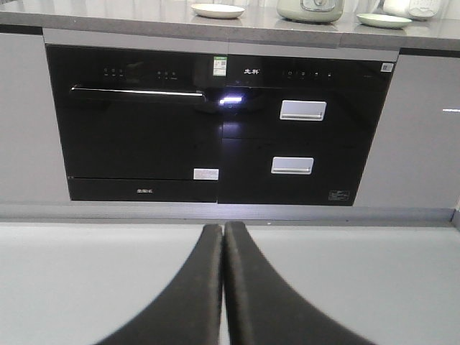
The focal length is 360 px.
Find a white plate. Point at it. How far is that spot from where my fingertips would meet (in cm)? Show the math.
Where the fingertips would meet: pixel (221, 247), depth ≈ 12.0 cm
White plate: pixel (381, 21), depth ≈ 127.2 cm
Ahead = object depth - fingertip depth = 127.2 - 12.0 = 115.2 cm
Right of the fingertips ≈ 56.6 cm
Down from the fingertips ≈ -51.3 cm
Straight-line distance = sqrt(ahead^2 + right^2 + down^2) = sqrt(115.2^2 + 56.6^2 + (-51.3)^2) = 138.2 cm
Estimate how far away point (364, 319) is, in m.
1.154
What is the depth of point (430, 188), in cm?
150.4
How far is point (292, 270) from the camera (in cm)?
132.1
